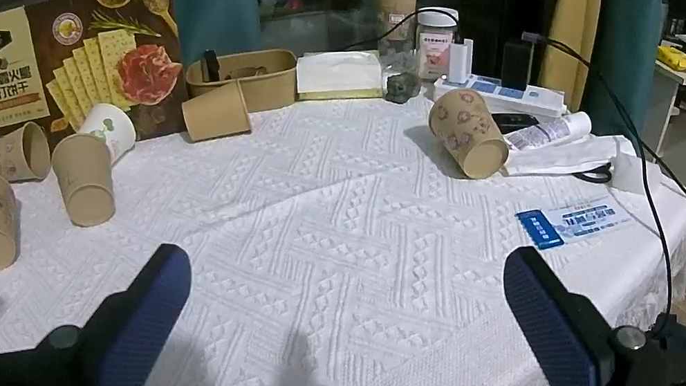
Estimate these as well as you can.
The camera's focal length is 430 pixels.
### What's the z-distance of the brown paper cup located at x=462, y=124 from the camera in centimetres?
approximately 43.5 centimeters

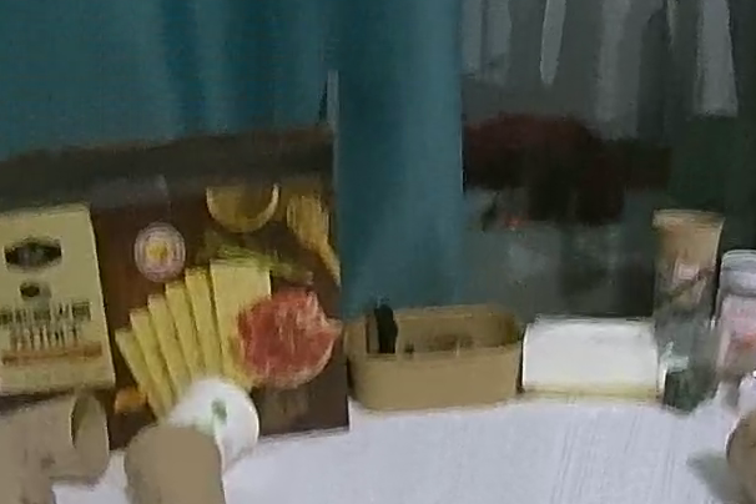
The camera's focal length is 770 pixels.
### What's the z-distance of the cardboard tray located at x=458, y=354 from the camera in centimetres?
approximately 68.1 centimeters

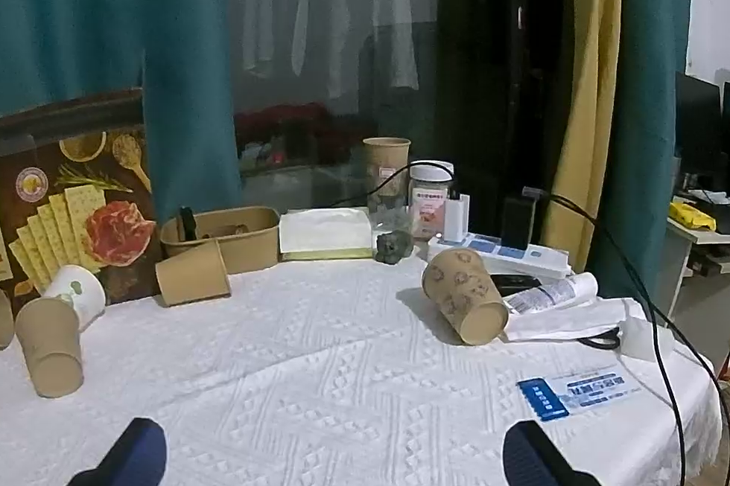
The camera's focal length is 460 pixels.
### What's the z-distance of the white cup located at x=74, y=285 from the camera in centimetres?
approximately 45.7 centimeters

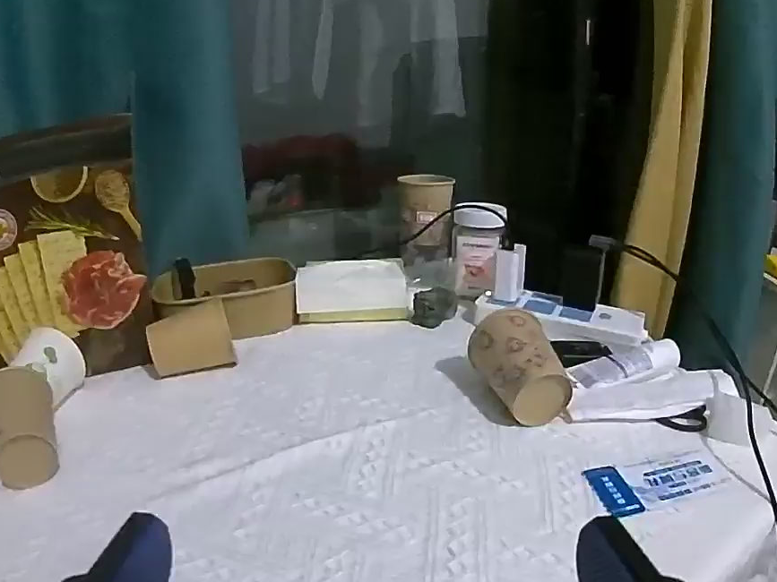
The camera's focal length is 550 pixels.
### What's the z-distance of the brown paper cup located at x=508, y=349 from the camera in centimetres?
approximately 43.8 centimeters

